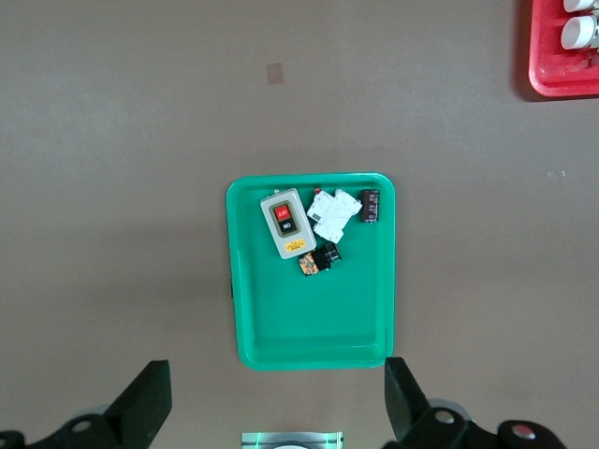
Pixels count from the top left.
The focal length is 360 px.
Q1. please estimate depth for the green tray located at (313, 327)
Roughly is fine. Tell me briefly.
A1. Close to 631mm.

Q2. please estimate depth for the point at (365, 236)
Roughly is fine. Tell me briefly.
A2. Close to 593mm.

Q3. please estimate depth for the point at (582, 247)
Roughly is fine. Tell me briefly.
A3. Close to 596mm.

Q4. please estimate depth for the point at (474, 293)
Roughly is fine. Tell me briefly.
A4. Close to 616mm.

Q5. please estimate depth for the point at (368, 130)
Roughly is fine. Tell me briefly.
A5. Close to 562mm.

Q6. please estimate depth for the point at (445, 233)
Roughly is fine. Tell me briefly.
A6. Close to 595mm.

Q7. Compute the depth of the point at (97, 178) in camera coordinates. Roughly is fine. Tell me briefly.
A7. Its depth is about 581mm.

